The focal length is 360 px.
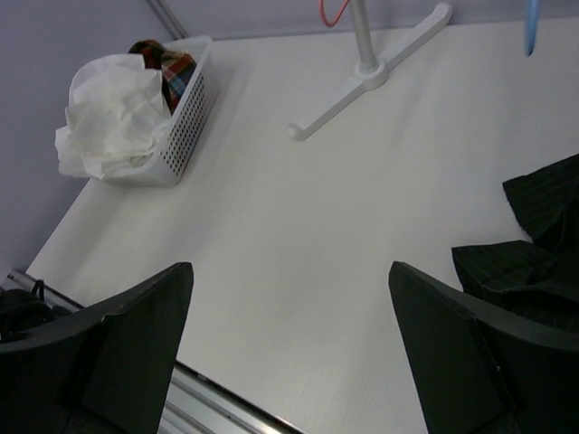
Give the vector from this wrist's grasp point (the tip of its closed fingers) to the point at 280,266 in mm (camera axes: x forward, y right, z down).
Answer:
(385, -17, 49)

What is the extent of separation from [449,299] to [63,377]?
0.307 ft

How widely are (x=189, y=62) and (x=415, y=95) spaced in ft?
1.426

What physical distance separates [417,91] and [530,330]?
0.594 m

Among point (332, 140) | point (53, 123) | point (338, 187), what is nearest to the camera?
point (338, 187)

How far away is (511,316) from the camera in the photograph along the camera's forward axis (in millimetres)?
86

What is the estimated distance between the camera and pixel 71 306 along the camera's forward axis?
653 millimetres

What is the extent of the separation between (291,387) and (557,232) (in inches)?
14.24

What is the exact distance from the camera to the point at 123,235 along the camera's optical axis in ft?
2.287

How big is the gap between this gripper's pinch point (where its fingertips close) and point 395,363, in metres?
0.330

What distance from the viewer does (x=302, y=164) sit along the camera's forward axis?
2.010ft

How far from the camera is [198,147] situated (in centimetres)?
73.7

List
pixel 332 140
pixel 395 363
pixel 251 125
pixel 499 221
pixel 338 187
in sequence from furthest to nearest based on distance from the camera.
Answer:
1. pixel 251 125
2. pixel 332 140
3. pixel 338 187
4. pixel 499 221
5. pixel 395 363

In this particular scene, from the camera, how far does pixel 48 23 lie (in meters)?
0.732

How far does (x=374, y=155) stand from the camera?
0.566 meters

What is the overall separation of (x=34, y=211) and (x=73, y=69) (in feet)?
1.091

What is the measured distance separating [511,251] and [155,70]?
0.666 meters

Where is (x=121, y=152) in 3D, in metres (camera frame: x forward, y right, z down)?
(0.625, -0.304, -0.122)

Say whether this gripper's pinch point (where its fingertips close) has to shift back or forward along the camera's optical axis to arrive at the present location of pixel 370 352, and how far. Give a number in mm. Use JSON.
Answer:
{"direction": "forward", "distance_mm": 284}

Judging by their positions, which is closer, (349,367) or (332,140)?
(349,367)

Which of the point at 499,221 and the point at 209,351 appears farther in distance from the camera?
the point at 209,351

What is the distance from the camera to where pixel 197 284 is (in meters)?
0.572

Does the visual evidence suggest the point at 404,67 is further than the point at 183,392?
Yes

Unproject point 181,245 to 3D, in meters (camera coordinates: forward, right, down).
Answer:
(0.627, -0.198, 0.044)

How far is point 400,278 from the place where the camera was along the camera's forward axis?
5.36 inches

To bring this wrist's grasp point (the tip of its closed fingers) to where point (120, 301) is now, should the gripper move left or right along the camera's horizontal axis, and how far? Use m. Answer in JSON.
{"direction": "left", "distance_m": 0.047}

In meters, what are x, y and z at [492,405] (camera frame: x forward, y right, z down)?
(0.074, 0.042, 0.039)
